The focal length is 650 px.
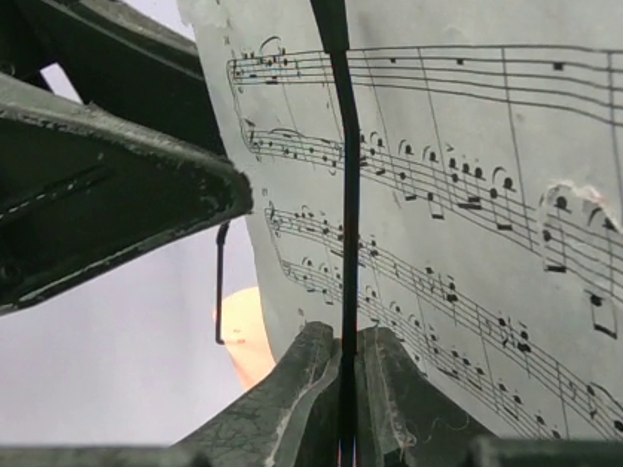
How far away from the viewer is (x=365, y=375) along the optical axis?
0.366ft

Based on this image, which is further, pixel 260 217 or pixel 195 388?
pixel 195 388

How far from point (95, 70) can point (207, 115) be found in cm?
4.0

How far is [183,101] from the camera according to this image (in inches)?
8.43

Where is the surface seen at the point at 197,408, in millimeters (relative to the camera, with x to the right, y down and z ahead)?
(-136, 210, 779)

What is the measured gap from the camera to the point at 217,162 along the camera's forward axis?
0.529 feet

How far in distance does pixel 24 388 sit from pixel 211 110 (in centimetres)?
57.9

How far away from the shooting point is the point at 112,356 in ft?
2.354

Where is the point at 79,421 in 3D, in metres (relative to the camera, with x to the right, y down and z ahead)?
(-0.254, 0.207, 0.721)

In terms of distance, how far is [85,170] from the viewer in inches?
6.46

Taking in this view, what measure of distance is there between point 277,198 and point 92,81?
7.8 cm

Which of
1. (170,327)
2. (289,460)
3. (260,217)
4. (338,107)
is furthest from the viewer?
(170,327)

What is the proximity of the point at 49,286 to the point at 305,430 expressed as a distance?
0.114 meters

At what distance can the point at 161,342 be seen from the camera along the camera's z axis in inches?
29.03

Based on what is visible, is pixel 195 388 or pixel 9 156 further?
pixel 195 388

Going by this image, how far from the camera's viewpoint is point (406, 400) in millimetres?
95

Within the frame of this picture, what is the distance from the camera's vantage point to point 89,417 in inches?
28.54

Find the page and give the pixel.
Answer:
(567, 127)
